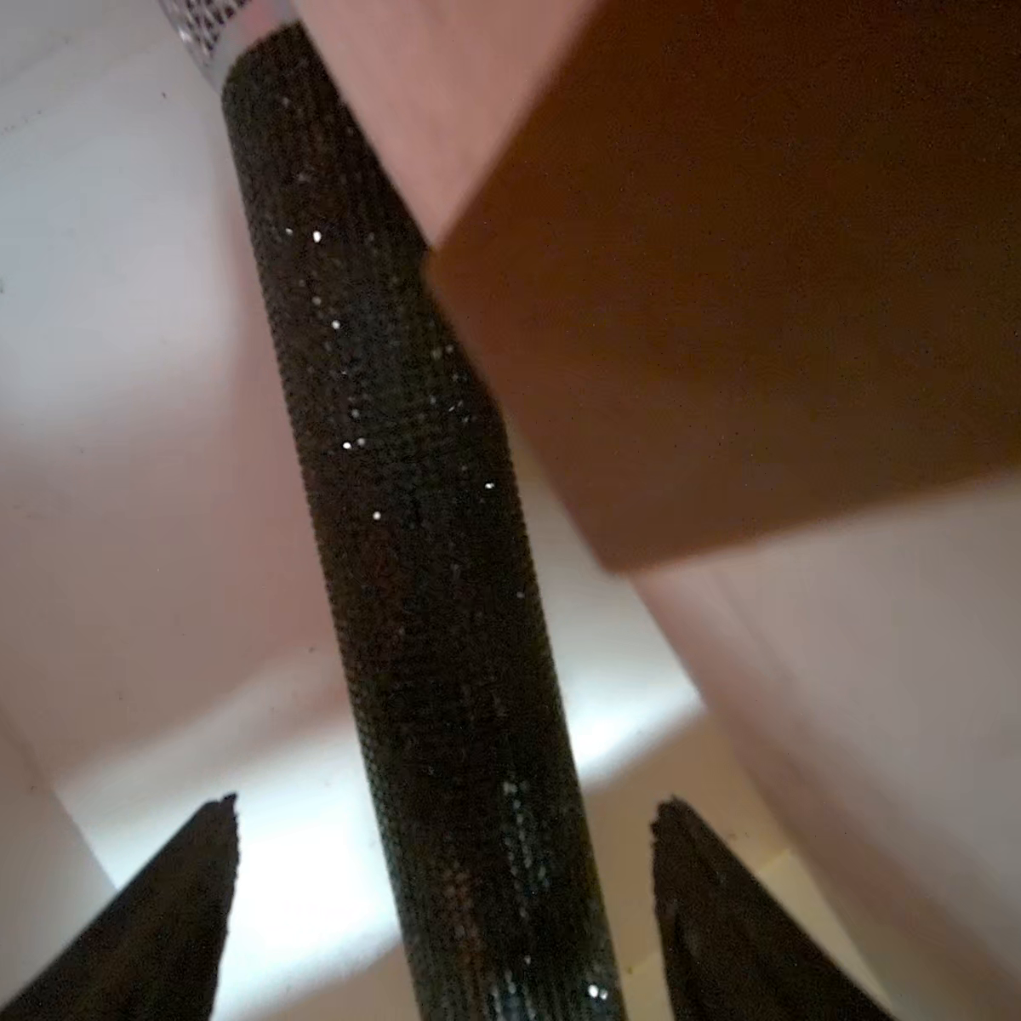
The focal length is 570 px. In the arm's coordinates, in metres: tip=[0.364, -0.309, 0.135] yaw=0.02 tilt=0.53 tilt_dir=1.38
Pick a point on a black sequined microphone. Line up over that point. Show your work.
Black sequined microphone: at (522, 887)
Where the gripper would land: (434, 810)
Offset right in the image ≈ 0.015 m
Offset up in the image ≈ -0.010 m
Image right, in the arm's axes = (cos(yaw), sin(yaw)) = (cos(0.02), sin(0.02)) = (1.000, 0.020)
Image up, in the arm's axes = (-sin(yaw), cos(yaw)) = (-0.020, 1.000)
Move = offset right · image right + offset up · image up = 0.015 · (1.000, 0.020) + (-0.010) · (-0.020, 1.000) = (0.015, -0.010) m
Goal = tip + move = (0.364, -0.309) + (0.015, -0.010) = (0.379, -0.319) m
Distance to move = √(0.015² + (-0.010)²) = 0.018 m
Lined up to begin with (within 0.02 m)? 0.018 < 0.02, so yes
